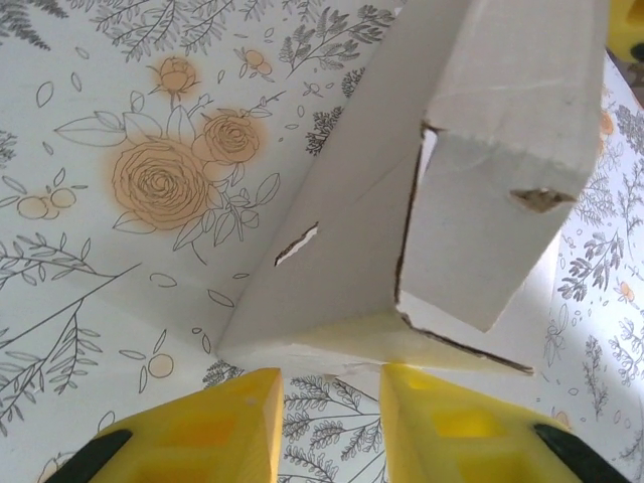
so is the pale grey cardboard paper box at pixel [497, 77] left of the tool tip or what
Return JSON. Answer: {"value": false}
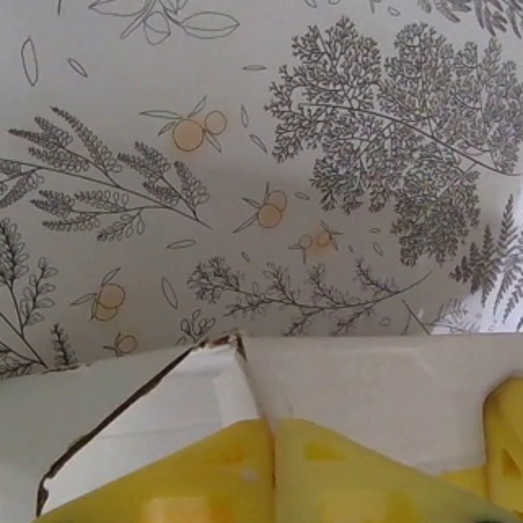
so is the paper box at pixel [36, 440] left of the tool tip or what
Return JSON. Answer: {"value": true}
